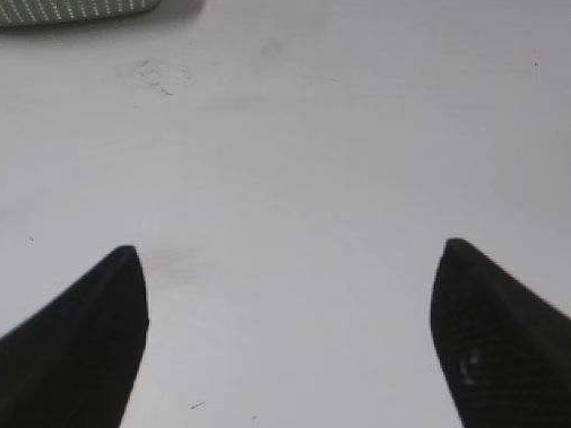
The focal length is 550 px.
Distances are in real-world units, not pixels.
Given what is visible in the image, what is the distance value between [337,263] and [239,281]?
0.064 metres

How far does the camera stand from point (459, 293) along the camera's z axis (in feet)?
0.348

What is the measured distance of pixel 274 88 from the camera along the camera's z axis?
0.462 meters

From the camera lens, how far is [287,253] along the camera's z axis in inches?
14.44

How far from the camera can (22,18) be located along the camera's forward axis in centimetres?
48.6

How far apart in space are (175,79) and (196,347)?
23.9cm

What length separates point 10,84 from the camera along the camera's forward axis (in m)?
0.459

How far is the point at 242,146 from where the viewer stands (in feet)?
1.387

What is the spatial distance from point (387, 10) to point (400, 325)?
0.333 m

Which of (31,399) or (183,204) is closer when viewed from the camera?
(31,399)

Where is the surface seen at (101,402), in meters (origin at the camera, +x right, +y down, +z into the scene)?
(-0.031, 0.032, 0.099)

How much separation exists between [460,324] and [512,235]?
299 mm

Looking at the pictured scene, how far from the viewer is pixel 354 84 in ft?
1.536

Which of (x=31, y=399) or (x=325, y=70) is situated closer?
(x=31, y=399)

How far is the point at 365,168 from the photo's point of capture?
16.21 inches

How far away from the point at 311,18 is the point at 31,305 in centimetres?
35.0

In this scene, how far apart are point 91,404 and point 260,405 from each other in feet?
0.747

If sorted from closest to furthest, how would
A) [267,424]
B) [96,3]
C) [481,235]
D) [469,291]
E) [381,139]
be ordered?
[469,291] → [267,424] → [481,235] → [381,139] → [96,3]

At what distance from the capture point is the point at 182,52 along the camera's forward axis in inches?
19.23

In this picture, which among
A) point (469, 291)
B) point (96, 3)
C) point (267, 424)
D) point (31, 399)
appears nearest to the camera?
point (31, 399)

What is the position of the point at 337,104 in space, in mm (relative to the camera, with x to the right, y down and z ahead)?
(43, -91, 453)

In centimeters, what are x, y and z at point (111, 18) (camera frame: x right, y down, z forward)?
(-16.3, -18.4, 51.5)

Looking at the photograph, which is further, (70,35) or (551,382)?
(70,35)
